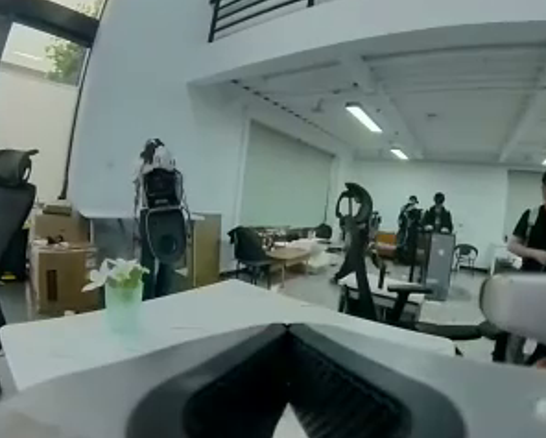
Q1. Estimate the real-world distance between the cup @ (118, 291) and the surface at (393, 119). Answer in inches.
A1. 168.1 inches.

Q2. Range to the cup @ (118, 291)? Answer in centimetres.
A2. 49.4 centimetres.

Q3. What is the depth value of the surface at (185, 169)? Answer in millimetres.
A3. 3275 millimetres.

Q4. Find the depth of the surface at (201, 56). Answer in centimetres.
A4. 289.2 centimetres.

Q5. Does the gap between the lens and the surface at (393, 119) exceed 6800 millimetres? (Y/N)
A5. N.

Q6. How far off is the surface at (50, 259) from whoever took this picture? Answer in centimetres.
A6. 173.5 centimetres.

